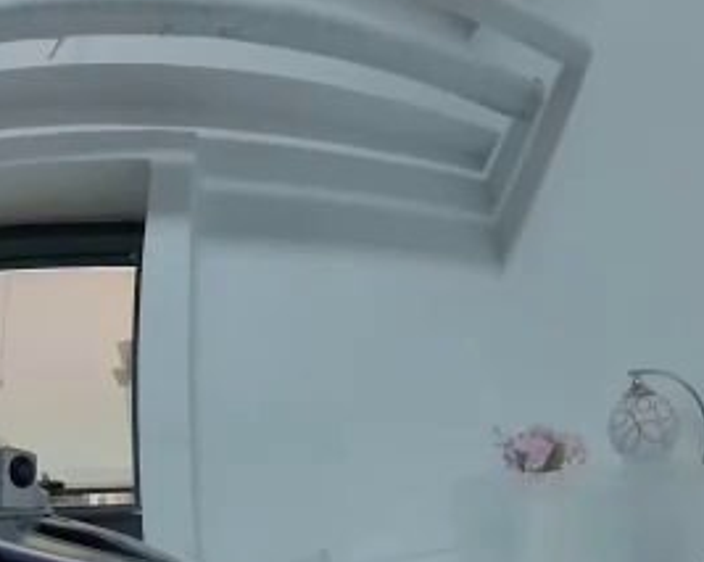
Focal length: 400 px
Q: Please tell me the depth of the point at 83,98 as seen from the camera.
Options: 0.238m | 0.383m | 0.614m | 0.986m
A: 0.986m
Q: What is the distance between the camera and the basket at 589,539?
Options: 2.015m | 0.566m | 0.865m | 1.320m
A: 0.566m
Q: Depth estimate for the point at 225,141, please.
Options: 1.119m | 2.212m | 4.375m | 0.566m
A: 1.119m
Q: closer to camera: the point at 370,542 or the point at 130,502?
Options: the point at 130,502 | the point at 370,542
A: the point at 370,542
